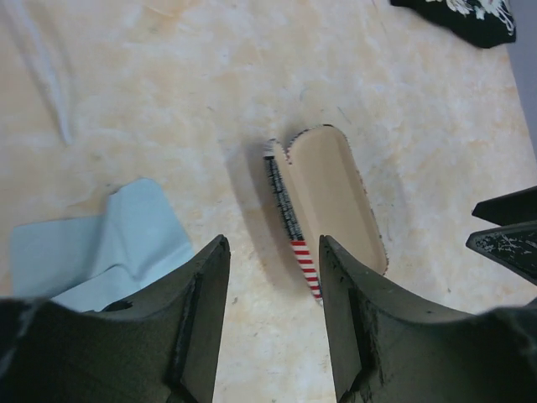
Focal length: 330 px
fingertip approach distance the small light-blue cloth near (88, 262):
40 mm.
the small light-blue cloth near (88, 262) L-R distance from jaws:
Left: 140 mm.
